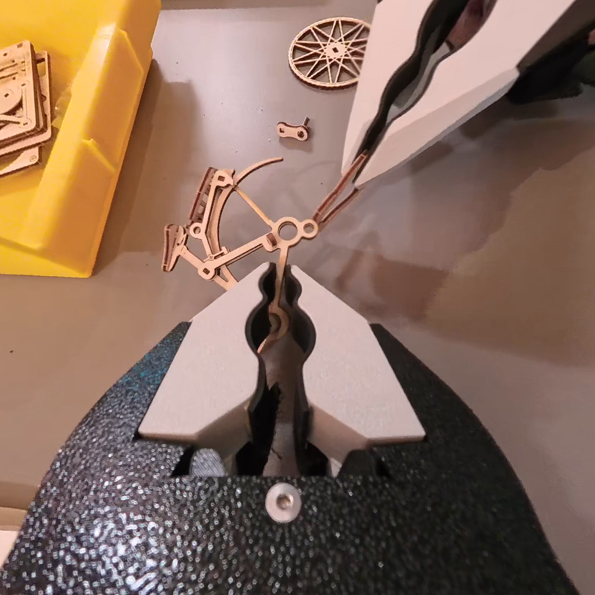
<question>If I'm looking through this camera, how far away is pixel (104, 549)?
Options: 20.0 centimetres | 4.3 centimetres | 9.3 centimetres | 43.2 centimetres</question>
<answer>4.3 centimetres</answer>
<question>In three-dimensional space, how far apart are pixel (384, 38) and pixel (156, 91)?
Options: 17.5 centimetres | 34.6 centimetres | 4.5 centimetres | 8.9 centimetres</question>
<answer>17.5 centimetres</answer>
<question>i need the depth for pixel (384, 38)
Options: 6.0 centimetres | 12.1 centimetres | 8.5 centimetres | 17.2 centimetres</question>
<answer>12.1 centimetres</answer>
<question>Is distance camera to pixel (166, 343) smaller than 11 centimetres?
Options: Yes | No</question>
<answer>Yes</answer>
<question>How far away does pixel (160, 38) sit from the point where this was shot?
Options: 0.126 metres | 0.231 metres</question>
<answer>0.231 metres</answer>
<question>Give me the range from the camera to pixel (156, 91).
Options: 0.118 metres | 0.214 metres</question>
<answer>0.214 metres</answer>
